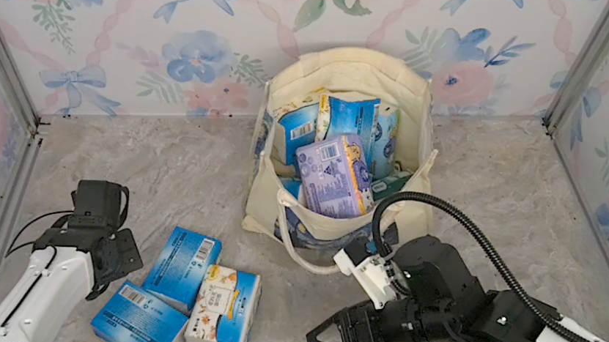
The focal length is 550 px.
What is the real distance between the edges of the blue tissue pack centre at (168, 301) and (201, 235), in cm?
12.5
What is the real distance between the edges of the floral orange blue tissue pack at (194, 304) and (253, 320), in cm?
9.9
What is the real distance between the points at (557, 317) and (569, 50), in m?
0.782
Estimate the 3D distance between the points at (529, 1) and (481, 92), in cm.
23.0
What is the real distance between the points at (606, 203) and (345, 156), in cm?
62.9
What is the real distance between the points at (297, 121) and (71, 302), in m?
0.505
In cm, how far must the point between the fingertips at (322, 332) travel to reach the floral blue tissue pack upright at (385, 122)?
39.0
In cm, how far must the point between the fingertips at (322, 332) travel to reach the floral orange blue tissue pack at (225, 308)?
18.8
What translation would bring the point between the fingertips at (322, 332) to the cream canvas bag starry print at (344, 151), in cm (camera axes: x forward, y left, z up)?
8.3, -4.2, 25.1
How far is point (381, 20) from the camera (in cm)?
108.7
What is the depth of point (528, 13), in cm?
106.5
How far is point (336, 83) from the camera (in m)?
1.011
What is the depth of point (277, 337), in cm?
91.9
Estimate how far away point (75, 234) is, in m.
0.652
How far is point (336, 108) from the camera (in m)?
0.900
